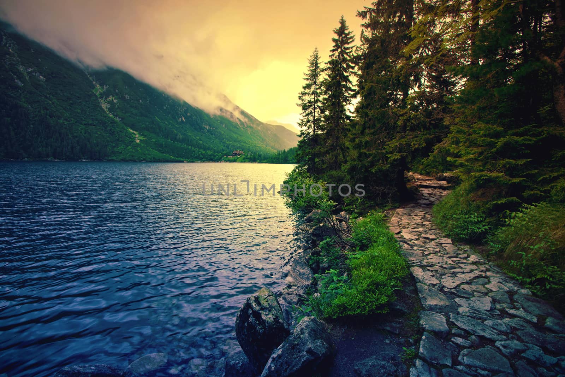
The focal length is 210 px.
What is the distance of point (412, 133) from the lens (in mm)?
11156

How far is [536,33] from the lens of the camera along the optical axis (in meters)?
6.34

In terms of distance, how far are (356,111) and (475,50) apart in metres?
10.1

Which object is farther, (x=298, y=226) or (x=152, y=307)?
(x=298, y=226)

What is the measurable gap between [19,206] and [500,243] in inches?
1407

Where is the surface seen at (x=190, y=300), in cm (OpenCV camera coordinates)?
(-344, 420, 796)

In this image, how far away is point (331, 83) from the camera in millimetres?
19625

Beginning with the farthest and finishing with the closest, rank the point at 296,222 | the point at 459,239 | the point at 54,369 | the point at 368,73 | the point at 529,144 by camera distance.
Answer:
the point at 296,222 → the point at 368,73 → the point at 459,239 → the point at 529,144 → the point at 54,369

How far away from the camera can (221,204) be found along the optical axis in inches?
997

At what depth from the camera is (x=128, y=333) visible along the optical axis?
20.9ft

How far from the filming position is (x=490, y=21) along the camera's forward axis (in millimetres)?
7008

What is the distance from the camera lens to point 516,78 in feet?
20.8

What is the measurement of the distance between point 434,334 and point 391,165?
36.0 feet

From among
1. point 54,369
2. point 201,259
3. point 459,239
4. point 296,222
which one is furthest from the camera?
point 296,222

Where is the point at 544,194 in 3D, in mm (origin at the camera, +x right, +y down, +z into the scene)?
(7969, 172, 6441)

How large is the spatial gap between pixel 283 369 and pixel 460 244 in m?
7.67

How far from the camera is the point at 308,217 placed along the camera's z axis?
1830cm

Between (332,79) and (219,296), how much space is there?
1995cm

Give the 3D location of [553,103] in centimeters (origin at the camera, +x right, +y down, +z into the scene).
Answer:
(816, -256, 638)

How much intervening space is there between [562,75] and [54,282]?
19.0 m

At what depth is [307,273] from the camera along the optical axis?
9492 millimetres

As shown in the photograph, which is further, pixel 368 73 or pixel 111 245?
pixel 368 73

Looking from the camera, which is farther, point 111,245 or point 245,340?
point 111,245
